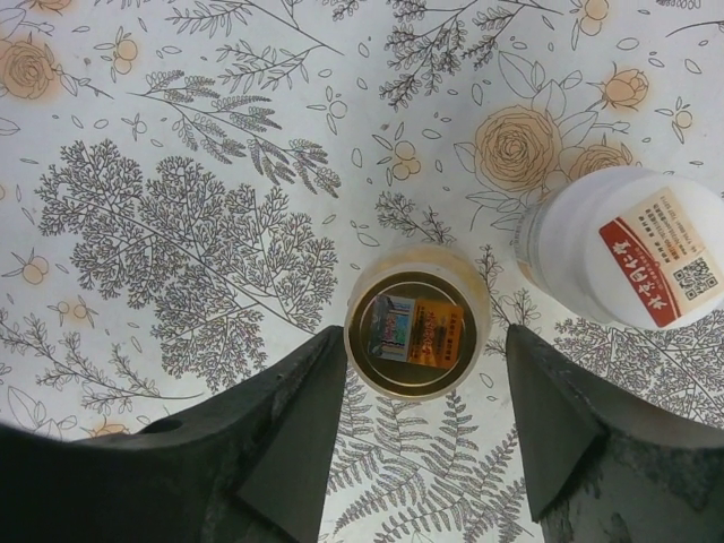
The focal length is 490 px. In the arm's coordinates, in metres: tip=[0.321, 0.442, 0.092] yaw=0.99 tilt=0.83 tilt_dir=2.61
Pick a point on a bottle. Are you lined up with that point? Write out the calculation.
Bottle: at (628, 242)
Where the gripper would land if lowered vertically: (425, 337)
Error right in the picture ≈ 0.052 m
Error up in the picture ≈ 0.028 m
Picture right, in the arm's axes = (cos(yaw), sin(yaw)) = (cos(0.99), sin(0.99)) = (0.549, 0.836)
Picture up, in the arm's axes = (-sin(yaw), cos(yaw)) = (-0.836, 0.549)
Move = error right · picture right + error up · picture up = 0.052 · (0.549, 0.836) + 0.028 · (-0.836, 0.549) = (0.005, 0.059) m
Goal = tip + move = (0.321, 0.442) + (0.005, 0.059) = (0.326, 0.501) m
Distance to move = √(0.005² + 0.059²) = 0.059 m
Lined up (within 0.02 m)? 0.059 ≥ 0.02, so no
